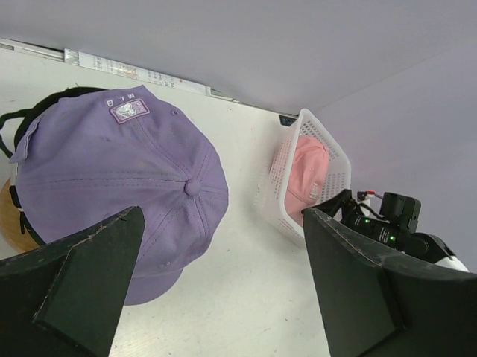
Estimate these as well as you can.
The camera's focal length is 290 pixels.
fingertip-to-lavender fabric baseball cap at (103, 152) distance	12.0 cm
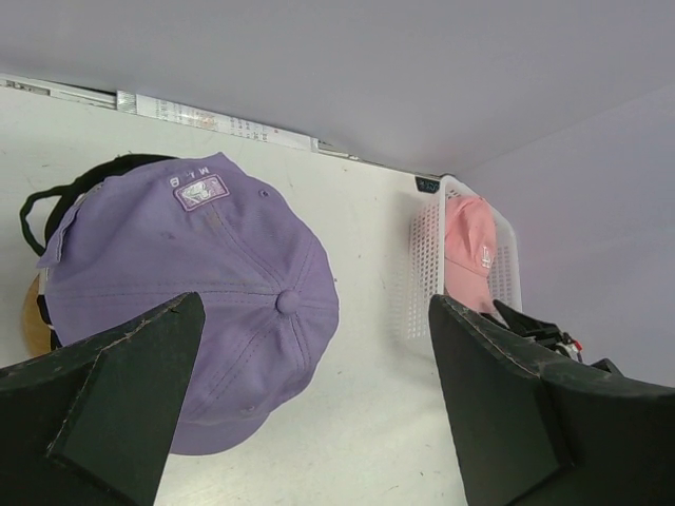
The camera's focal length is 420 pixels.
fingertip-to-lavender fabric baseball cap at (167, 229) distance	12.1 cm
